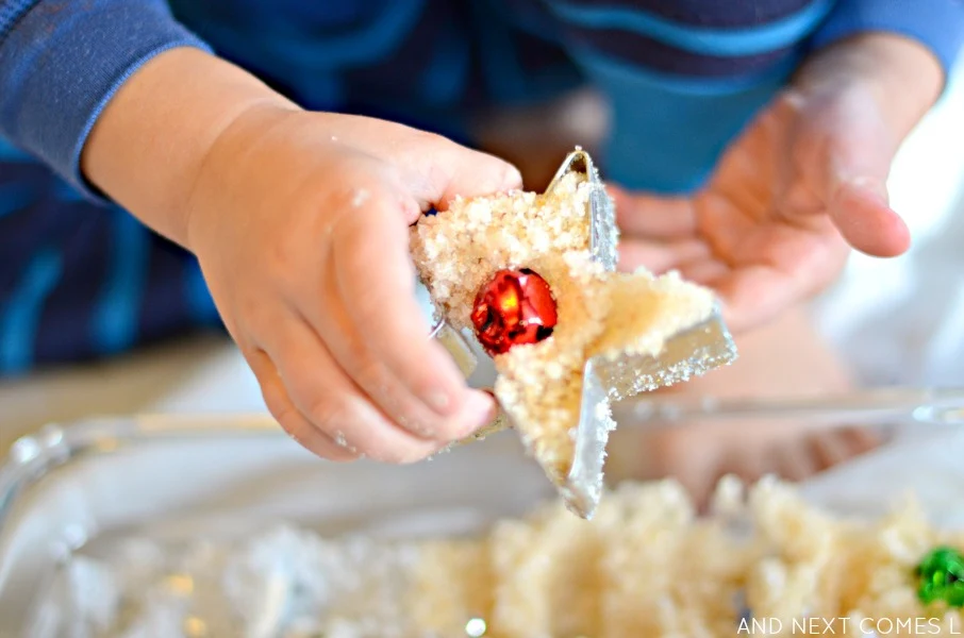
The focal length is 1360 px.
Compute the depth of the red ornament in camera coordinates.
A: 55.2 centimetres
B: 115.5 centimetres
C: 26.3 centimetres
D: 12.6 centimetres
C
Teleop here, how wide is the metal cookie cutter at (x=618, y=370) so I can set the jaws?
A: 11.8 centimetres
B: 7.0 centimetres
B
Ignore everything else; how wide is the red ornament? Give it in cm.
1.7 centimetres.
